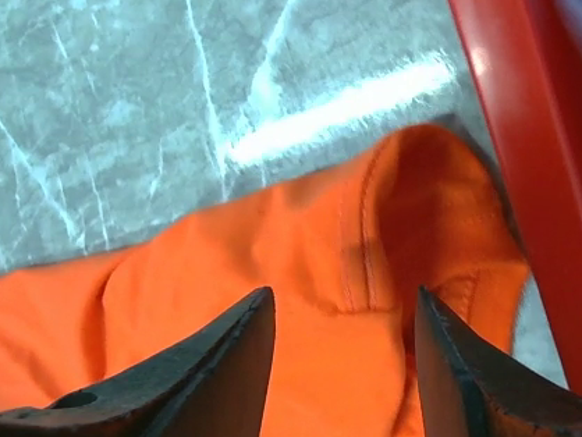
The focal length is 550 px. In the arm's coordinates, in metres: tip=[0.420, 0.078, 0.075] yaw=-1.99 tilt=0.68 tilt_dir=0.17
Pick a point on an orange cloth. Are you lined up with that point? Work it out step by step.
Orange cloth: pixel (343, 240)
Going straight down, the gripper lands at: (373, 274)
Offset right in the image ≈ -0.010 m
Offset up in the image ≈ 0.010 m
Image right, in the arm's axes = (cos(yaw), sin(yaw)) = (cos(-1.99), sin(-1.99)) = (-0.407, -0.913)
Image up, in the arm's axes = (-sin(yaw), cos(yaw)) = (0.913, -0.407)
Move = offset right × image right + offset up × image up = -0.010 × (-0.407, -0.913) + 0.010 × (0.913, -0.407) = (0.013, 0.005) m
Target = tip + move = (0.420, 0.078) + (0.013, 0.005) = (0.433, 0.083) m
Length of the move = √(0.013² + 0.005²) = 0.014 m
Lined up (within 0.02 m)? 0.014 < 0.02, so yes
